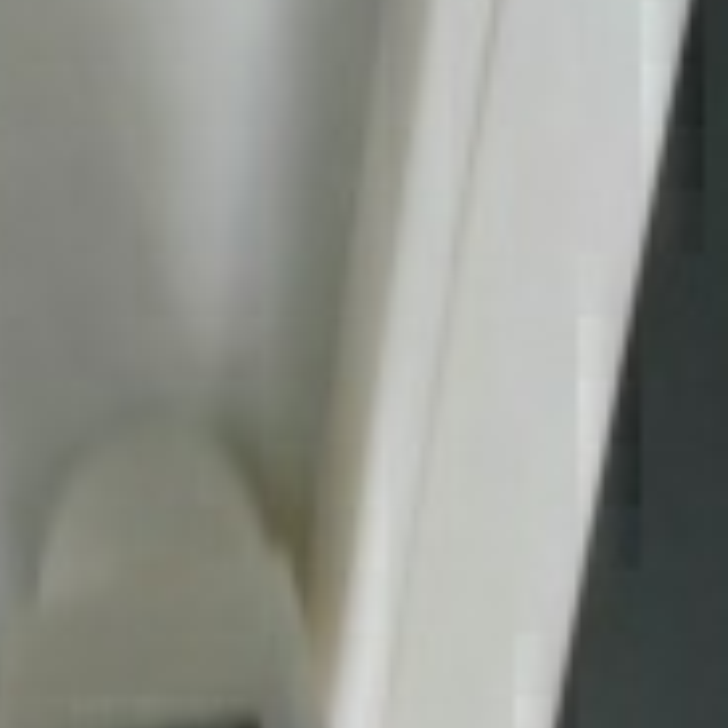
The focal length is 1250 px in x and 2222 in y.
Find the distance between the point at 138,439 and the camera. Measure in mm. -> 159 millimetres.
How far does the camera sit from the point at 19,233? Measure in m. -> 0.156 metres.
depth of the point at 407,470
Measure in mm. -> 142 millimetres.
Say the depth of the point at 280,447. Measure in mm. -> 164 millimetres.
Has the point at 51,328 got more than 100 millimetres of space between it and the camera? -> Yep.
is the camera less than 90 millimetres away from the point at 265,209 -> Nope.
